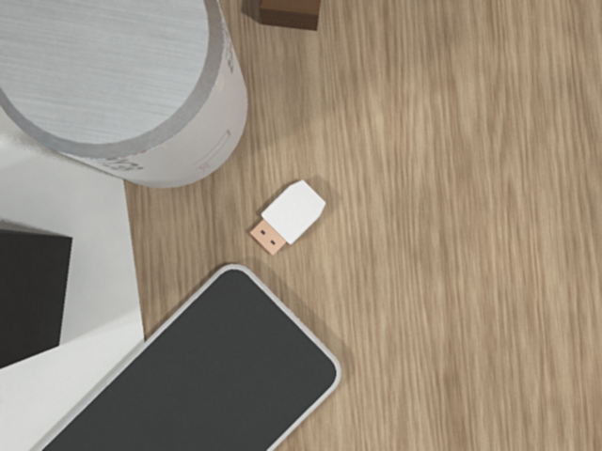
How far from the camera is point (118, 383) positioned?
0.316 metres

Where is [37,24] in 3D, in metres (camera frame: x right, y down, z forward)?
(-0.079, -0.060, 0.219)

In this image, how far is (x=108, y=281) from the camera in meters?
0.326

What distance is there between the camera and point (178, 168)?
274 millimetres

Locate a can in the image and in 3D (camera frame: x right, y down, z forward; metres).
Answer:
[125,85], at (-0.052, -0.042, 0.218)

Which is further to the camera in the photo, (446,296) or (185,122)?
(446,296)

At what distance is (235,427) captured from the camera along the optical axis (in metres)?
0.315

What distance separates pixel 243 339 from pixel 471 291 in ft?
0.339

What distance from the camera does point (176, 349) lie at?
31.6 cm

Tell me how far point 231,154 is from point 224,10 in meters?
0.065

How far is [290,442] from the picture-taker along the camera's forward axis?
1.063 ft

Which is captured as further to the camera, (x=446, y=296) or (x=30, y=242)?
(x=446, y=296)

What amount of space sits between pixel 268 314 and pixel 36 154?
126 mm

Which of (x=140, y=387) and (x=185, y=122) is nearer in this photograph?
(x=185, y=122)

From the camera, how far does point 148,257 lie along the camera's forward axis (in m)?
0.327

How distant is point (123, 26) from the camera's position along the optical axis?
0.717 ft

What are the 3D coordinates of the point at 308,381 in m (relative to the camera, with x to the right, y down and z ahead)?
(0.003, 0.068, 0.316)

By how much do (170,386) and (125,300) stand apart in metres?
0.043
